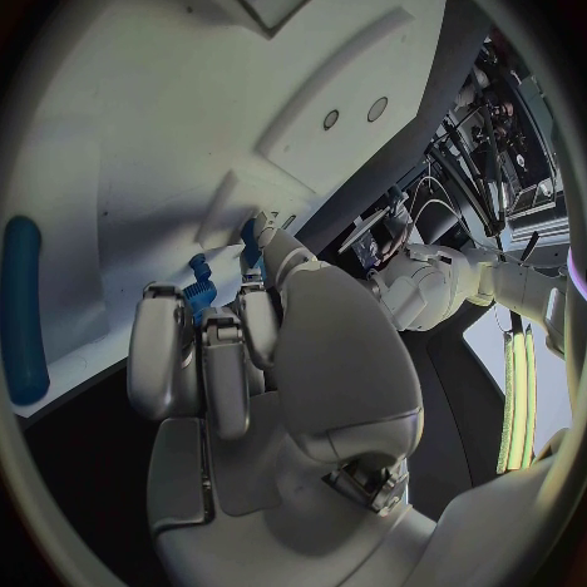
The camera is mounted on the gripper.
What's the depth of pixel <276, 132> in this frame?

The camera is separated from pixel <276, 132> by 72 mm.

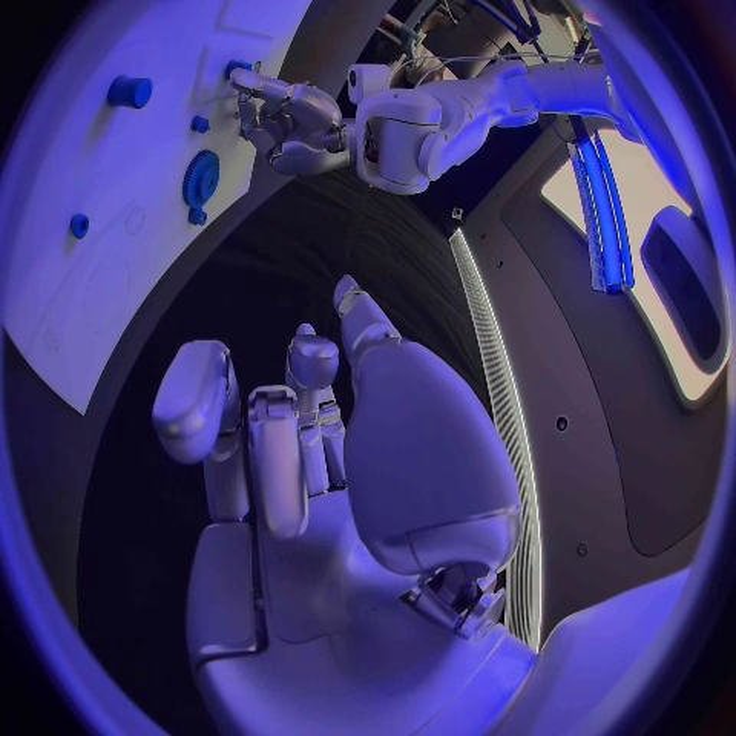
What's the depth of pixel <264, 270> in this frame?

The camera is separated from pixel <264, 270> by 737 mm.

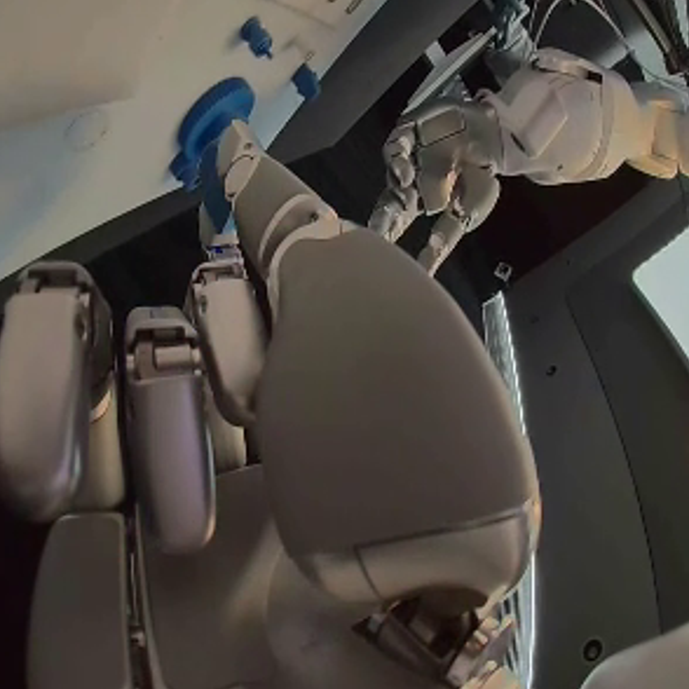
What's the depth of pixel <45, 80> in this frame?

The camera is separated from pixel <45, 80> by 60 mm.

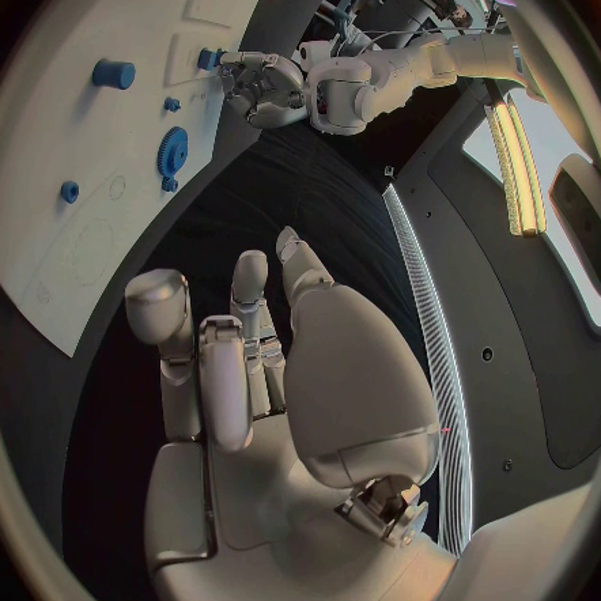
What's the depth of pixel <352, 273> in this frame?

The camera is separated from pixel <352, 273> by 1177 mm.

